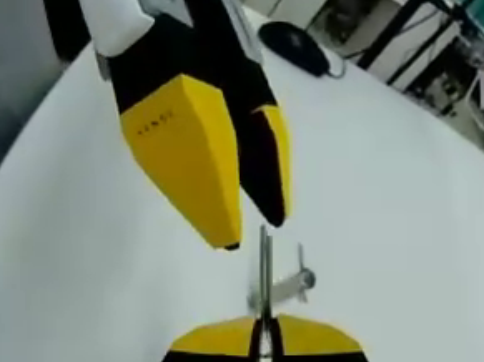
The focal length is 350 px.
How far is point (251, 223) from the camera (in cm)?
27.9
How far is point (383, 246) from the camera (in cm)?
33.9
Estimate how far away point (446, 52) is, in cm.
201.4
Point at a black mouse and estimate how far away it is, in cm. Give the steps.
Position in the image: (281, 39)
Opposite edges: (263, 25), (328, 66)
Apparent size = √((328 − 263)² + (66 − 25)²) = 77 px
Physical size ≈ 10.4 cm
Distance from the camera = focal length × physical size ÷ apparent size = 350 × 10.4 ÷ 77 = 47.3 cm
